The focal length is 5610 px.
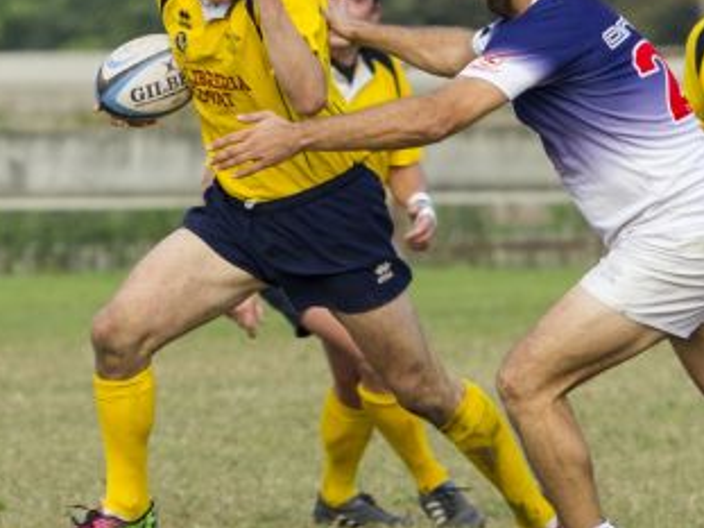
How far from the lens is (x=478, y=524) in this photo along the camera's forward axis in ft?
65.8

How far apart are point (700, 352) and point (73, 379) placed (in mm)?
14842

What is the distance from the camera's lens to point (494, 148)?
4498 centimetres

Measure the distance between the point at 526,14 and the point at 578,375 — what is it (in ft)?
3.32

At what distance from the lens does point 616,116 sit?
1511 cm

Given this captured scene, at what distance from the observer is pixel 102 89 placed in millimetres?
18027

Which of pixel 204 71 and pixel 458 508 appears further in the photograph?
pixel 458 508

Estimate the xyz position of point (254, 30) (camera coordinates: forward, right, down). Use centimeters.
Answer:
(1658, -29, -69)

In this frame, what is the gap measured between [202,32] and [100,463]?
21.8 ft

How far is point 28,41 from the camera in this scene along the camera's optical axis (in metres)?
48.8

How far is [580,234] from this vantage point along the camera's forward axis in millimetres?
46131

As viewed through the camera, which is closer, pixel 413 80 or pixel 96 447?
pixel 96 447

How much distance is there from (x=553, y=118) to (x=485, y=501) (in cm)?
640

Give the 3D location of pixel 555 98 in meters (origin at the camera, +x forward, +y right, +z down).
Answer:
(15.12, 0.55, -0.45)

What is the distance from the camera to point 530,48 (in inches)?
583

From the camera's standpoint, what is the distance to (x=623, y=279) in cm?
1512

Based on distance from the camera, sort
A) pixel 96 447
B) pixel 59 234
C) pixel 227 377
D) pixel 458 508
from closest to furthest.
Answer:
pixel 458 508, pixel 96 447, pixel 227 377, pixel 59 234

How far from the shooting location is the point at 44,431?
2561 cm

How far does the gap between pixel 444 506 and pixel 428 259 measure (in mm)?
25649

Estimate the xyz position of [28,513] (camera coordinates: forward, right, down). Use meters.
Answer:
(20.53, -1.18, 0.91)

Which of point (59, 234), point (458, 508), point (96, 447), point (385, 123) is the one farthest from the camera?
point (59, 234)

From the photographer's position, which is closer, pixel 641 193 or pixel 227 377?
pixel 641 193

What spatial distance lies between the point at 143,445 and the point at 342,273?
0.80m
